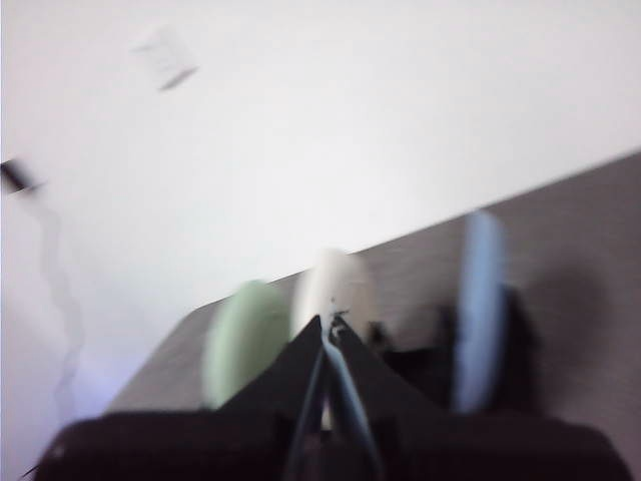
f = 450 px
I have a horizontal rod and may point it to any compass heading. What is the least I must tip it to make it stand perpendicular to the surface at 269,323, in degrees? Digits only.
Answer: 13
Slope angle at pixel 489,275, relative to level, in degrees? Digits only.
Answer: 89
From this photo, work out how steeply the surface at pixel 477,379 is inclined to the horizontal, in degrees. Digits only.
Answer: 68
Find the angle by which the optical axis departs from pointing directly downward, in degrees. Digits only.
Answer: 71
